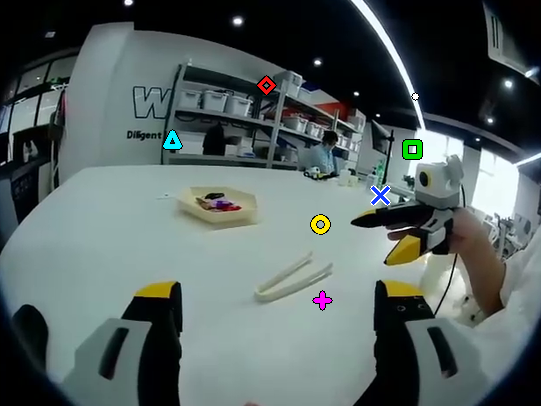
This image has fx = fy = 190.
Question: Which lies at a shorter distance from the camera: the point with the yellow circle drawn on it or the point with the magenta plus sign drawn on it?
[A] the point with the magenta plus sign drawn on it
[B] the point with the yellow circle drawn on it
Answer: A

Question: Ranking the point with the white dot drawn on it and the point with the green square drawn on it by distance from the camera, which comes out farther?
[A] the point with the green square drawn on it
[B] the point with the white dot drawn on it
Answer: A

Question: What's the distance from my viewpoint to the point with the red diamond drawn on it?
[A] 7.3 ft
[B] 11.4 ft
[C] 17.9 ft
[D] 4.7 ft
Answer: A

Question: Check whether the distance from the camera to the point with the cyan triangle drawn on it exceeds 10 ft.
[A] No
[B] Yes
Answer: A

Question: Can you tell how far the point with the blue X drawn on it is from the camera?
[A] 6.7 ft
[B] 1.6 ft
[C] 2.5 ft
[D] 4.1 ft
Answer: D

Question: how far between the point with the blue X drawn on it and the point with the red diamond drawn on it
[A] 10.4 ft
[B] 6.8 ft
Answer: B

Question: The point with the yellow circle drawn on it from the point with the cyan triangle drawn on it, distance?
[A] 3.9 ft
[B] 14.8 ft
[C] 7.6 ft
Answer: C

